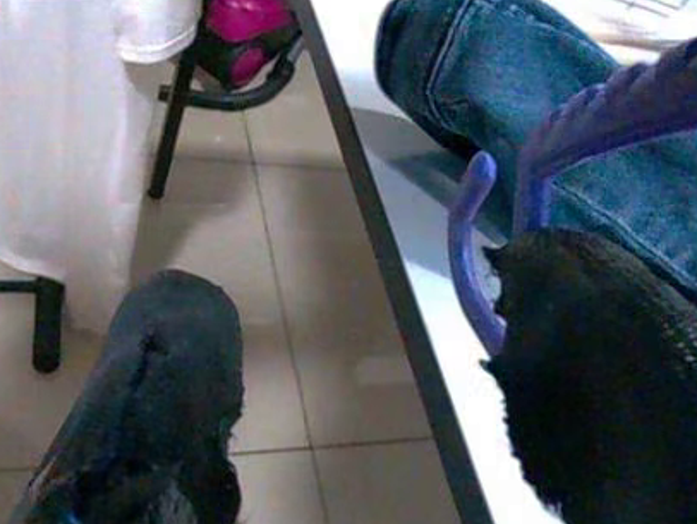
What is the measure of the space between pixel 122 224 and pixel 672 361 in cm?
76.4

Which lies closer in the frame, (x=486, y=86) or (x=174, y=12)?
(x=486, y=86)

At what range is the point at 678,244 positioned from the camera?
25.2 cm

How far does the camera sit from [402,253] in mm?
265

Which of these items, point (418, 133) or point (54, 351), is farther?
point (54, 351)

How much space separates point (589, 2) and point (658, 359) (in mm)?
409

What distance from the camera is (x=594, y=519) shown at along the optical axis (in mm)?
76

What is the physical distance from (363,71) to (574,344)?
10.64 inches

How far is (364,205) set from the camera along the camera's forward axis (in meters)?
0.29

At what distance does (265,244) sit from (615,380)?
1.13 m

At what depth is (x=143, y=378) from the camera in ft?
0.23

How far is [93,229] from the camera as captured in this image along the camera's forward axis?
778 millimetres

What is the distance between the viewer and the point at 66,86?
658 mm

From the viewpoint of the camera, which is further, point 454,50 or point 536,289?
point 454,50

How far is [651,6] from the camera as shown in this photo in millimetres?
400

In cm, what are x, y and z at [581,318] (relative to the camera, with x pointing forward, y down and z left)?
(8.0, 0.6, -2.6)

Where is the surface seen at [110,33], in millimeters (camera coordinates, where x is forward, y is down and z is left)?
(593, -202, 210)
